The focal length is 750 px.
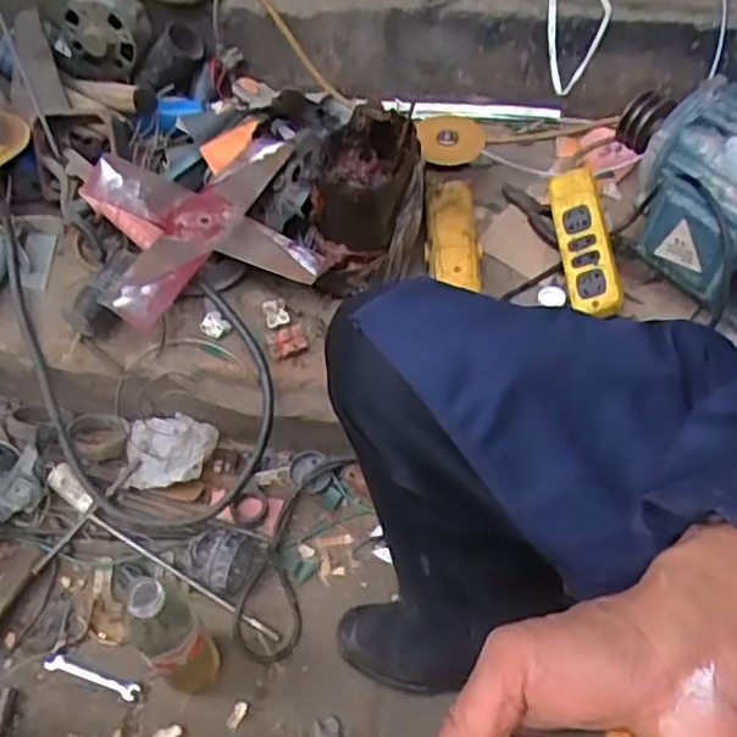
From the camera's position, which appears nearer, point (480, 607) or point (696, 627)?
point (696, 627)

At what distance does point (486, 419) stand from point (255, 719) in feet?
1.715

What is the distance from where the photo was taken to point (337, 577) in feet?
2.947

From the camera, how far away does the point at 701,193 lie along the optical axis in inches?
30.45

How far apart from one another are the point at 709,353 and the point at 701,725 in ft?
0.937

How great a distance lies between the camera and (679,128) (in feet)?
2.820

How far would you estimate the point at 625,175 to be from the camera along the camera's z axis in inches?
39.77

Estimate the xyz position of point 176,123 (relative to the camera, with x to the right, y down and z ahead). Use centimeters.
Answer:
(-28.0, -35.7, 109.2)

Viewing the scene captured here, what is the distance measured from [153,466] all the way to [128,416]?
85 millimetres

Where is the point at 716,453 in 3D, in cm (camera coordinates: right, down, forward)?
(15.3, 3.7, 33.0)

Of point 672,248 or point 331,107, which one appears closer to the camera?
point 672,248

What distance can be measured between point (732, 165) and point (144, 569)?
0.828 metres

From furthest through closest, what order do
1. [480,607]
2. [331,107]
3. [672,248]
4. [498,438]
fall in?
[331,107]
[672,248]
[480,607]
[498,438]

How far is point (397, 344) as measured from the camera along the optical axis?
47.3cm

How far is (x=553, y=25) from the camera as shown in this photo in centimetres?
105.0

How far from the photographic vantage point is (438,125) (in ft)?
3.552

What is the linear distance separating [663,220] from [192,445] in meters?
0.608

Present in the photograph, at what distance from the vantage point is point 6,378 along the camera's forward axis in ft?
3.318

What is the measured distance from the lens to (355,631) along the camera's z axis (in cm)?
80.0

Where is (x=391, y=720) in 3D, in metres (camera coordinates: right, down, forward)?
(0.024, 0.379, 0.807)

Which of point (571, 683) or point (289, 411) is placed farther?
point (289, 411)

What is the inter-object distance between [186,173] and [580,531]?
0.776 meters

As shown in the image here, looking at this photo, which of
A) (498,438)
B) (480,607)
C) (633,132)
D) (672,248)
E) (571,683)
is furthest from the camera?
(633,132)
